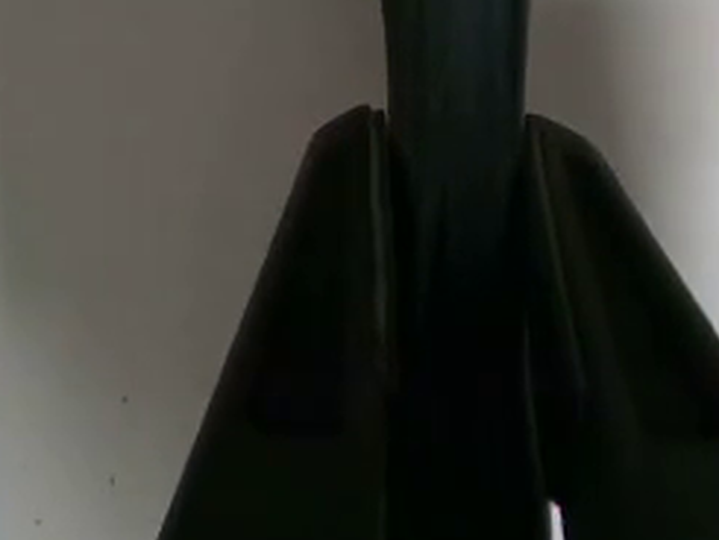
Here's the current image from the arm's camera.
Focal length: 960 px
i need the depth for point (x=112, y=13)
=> 5.9 in
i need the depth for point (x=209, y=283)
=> 6.3 in
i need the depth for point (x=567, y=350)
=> 3.6 in
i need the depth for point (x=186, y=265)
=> 6.3 in
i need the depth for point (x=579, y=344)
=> 3.6 in
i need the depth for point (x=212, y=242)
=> 6.2 in
